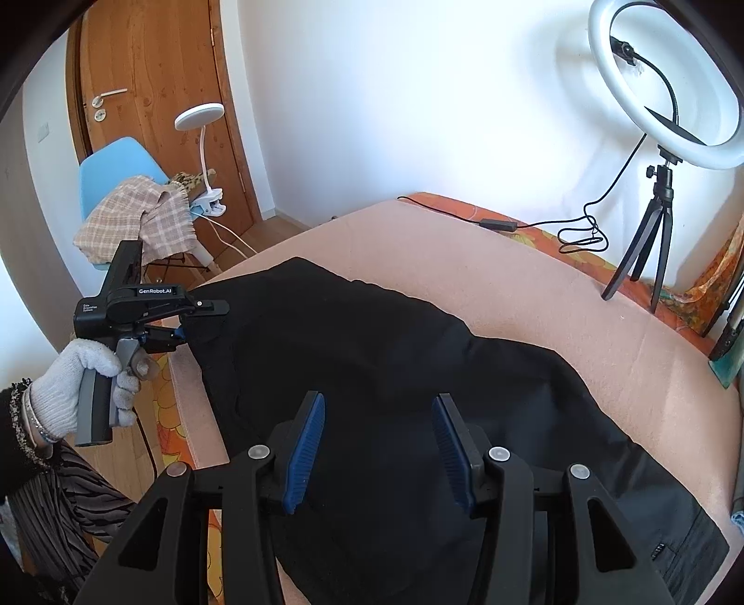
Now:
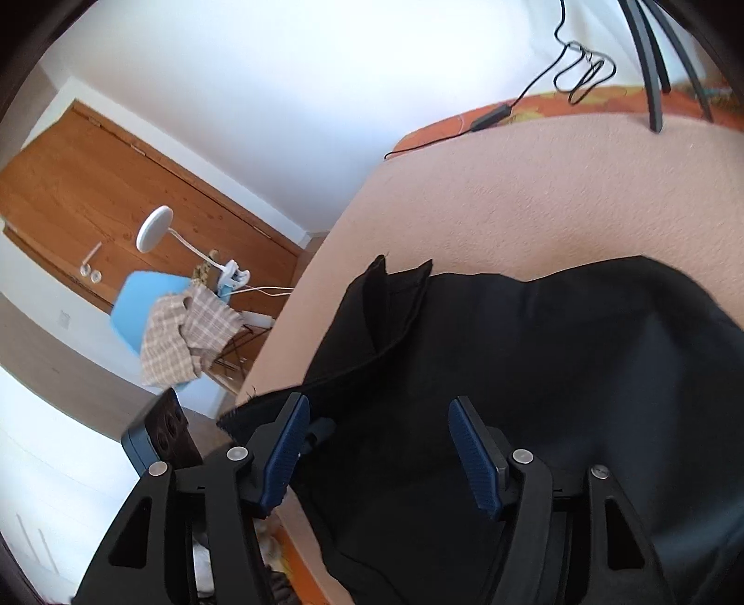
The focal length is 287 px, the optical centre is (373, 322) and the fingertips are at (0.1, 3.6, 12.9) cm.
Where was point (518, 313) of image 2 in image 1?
[463, 352]
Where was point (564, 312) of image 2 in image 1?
[493, 360]
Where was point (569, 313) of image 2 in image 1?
[496, 362]
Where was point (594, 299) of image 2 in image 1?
[514, 361]
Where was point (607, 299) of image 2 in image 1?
[521, 364]
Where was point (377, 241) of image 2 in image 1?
[368, 255]
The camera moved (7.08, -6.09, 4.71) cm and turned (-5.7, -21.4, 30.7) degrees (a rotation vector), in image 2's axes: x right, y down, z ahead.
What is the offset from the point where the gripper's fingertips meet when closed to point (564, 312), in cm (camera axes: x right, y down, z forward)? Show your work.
Match in image 1: (493, 360)
Lens distortion: large, but it has little effect on this depth
Corrected for the turn = (493, 360) rotated by (5.7, 21.4, -30.7) degrees = (641, 219)
Disparity in y = 219 − 312 = -93 px
Pixels from centre = 219 − 322 = -103 px
Depth = (focal length × move down − pixels from centre × move ahead) / disparity = (287 × (-6.09) − (-103) × 4.71) / (-93) = (-1747.83 − (-485.13)) / (-93) = -1262.7 / (-93) = 13.6 cm
Right of the camera ≈ 10.8 cm
Down from the camera ≈ -0.6 cm
Offset = (right, down, depth) − fingertips = (10.8, -0.6, 13.6) − (0.1, 3.6, 12.9) = (10.7, -4.2, 0.7) cm
Between the fingers? no
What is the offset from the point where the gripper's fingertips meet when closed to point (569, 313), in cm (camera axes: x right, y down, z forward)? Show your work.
Match in image 1: (496, 362)
Lens distortion: large, but it has little effect on this depth
Corrected for the turn = (496, 362) rotated by (5.7, 21.4, -30.7) degrees = (647, 219)
Disparity in y = 219 − 313 = -94 px
Pixels from centre = 219 − 322 = -103 px
Depth = (focal length × move down − pixels from centre × move ahead) / disparity = (287 × (-6.09) − (-103) × 4.71) / (-94) = (-1747.83 − (-485.13)) / (-94) = -1262.7 / (-94) = 13.4 cm
Right of the camera ≈ 11.0 cm
Down from the camera ≈ -0.5 cm
Offset = (right, down, depth) − fingertips = (11.0, -0.5, 13.4) − (0.1, 3.6, 12.9) = (10.9, -4.1, 0.5) cm
Between the fingers? no
